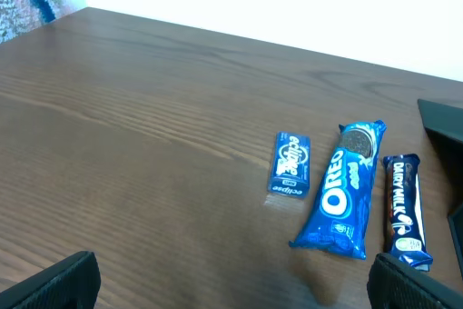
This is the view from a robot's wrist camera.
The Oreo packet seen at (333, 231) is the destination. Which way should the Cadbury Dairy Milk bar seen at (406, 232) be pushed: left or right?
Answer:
left
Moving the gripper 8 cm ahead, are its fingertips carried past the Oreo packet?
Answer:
no
